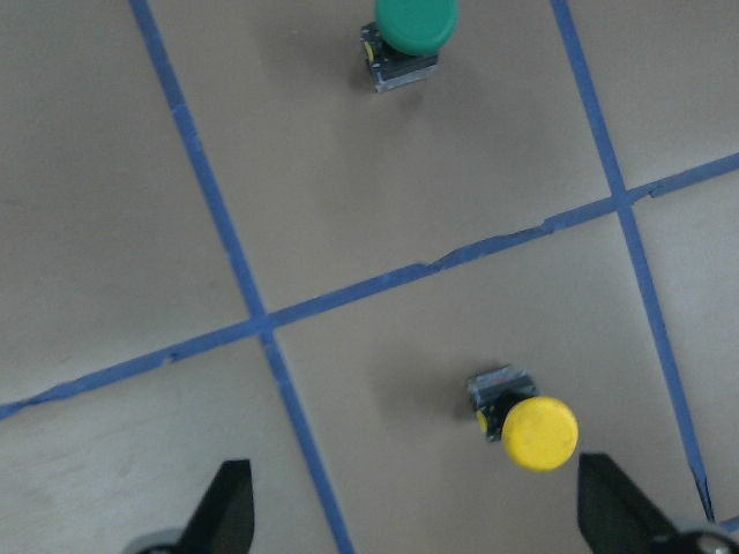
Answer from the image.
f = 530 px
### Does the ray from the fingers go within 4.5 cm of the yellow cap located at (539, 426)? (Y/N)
N

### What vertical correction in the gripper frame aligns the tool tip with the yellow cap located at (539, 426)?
2.5 cm down.

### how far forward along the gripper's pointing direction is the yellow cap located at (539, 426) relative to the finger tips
About 10.2 cm.

